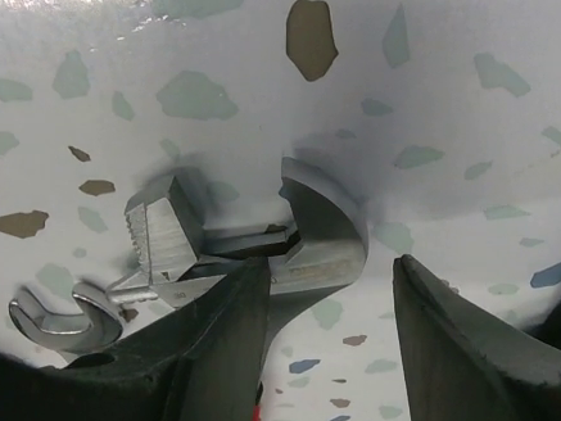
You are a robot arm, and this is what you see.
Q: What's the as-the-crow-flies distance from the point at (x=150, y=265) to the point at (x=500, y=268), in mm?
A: approximately 119 millimeters
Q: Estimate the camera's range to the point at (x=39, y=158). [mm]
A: approximately 148 millimeters
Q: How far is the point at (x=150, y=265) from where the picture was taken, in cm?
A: approximately 15.7 centimeters
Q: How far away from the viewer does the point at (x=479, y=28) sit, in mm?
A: approximately 115 millimeters
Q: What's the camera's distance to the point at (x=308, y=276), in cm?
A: approximately 15.7 centimeters
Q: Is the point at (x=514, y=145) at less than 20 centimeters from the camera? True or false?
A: true
